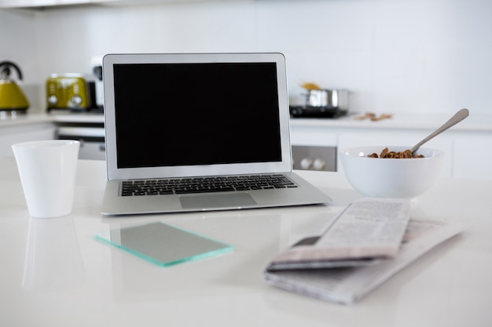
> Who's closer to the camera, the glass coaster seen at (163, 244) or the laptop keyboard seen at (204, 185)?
the glass coaster
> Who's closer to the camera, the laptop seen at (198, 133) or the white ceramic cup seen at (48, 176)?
the white ceramic cup
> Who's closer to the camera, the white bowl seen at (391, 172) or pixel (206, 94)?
the white bowl seen at (391, 172)
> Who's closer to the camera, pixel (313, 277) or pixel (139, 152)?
pixel (313, 277)
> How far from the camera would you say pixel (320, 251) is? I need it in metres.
0.93 m
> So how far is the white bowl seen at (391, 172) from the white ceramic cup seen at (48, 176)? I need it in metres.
0.49 m
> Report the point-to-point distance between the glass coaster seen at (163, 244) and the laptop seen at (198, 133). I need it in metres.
0.42 m
